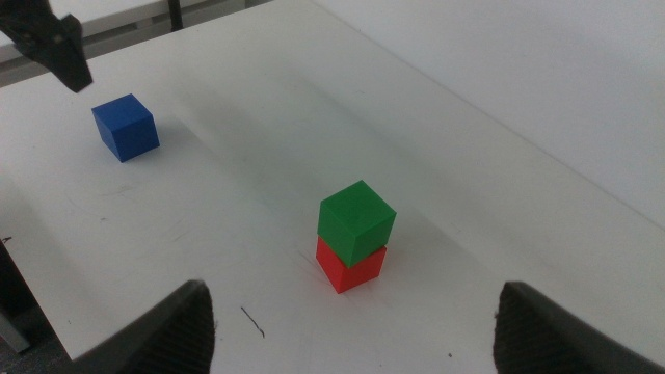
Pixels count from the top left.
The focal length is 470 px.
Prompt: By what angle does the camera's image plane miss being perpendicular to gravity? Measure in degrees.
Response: 44°

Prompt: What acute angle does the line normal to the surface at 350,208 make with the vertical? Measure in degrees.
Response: 2°

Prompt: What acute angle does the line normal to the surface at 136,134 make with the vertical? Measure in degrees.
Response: 88°

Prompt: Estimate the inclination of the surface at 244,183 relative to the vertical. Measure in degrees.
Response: 90°

